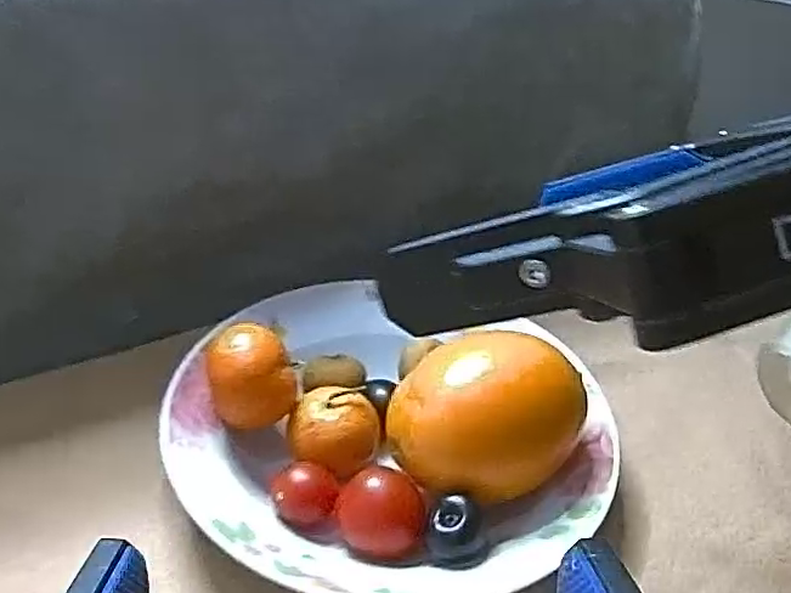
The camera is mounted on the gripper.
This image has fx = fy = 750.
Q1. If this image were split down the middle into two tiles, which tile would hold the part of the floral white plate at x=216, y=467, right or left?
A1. Left

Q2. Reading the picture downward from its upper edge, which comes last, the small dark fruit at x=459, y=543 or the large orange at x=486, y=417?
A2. The small dark fruit

